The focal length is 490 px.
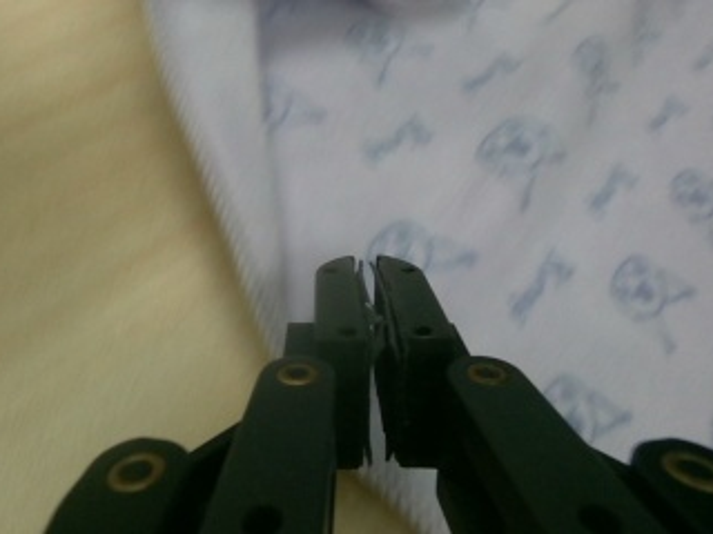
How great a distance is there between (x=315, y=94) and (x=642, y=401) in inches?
5.19

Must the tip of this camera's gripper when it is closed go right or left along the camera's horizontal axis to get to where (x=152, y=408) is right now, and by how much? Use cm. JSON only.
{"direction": "left", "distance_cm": 4.5}

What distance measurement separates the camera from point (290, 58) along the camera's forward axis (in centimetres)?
15.3

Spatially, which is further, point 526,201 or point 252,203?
point 526,201

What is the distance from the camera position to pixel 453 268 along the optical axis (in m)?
0.133

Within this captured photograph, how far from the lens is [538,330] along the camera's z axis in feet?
0.455

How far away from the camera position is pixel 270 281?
0.335ft

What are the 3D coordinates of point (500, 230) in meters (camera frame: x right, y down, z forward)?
(0.043, -0.011, 0.150)

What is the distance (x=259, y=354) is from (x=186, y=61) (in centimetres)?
8.4

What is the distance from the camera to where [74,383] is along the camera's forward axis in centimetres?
9.8

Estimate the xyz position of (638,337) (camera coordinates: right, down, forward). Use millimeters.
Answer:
(87, 22, 156)

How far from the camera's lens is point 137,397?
0.102 m

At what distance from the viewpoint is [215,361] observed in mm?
112

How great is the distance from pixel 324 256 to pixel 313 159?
0.032 metres

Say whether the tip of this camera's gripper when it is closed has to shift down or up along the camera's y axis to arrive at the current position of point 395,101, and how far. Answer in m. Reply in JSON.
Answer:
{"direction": "up", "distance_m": 0.062}

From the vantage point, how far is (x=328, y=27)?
167 mm

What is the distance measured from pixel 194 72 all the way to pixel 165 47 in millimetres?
14

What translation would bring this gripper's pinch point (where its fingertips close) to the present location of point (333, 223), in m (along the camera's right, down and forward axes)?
(-0.007, -0.019, 0.009)

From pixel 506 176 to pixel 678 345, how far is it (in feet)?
0.251

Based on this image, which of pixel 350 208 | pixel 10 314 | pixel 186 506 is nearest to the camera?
pixel 186 506

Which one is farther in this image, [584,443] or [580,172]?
[580,172]

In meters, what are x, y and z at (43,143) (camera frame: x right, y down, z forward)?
(-0.080, -0.032, 0.117)

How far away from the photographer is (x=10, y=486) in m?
0.088

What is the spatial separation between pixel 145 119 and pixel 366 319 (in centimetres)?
9.1

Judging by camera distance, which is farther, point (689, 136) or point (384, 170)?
point (689, 136)

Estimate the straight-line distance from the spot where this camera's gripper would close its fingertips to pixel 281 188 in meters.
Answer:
0.035

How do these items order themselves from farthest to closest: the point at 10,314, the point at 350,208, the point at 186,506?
the point at 350,208 → the point at 10,314 → the point at 186,506
